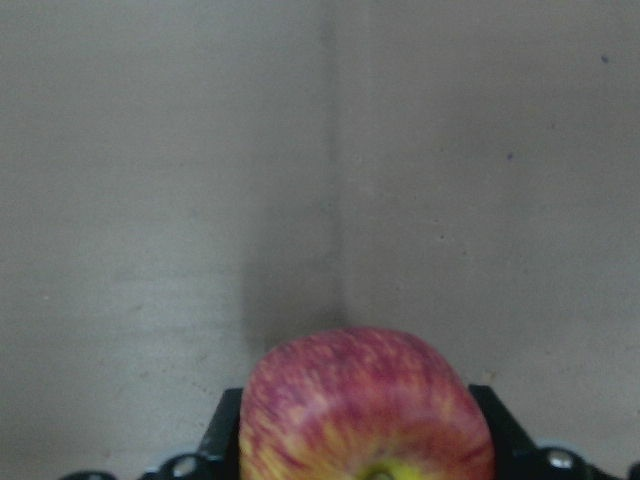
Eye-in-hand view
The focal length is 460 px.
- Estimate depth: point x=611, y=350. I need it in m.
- Roughly 0.164 m.
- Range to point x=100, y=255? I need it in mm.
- About 168 mm.
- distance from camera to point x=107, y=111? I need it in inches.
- Depth: 6.6 in.
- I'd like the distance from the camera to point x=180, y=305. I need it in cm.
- The camera is 16.7 cm from point x=180, y=305.
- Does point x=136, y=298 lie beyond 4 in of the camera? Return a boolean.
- true
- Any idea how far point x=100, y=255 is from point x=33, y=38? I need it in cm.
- Estimated: 8.2 cm.
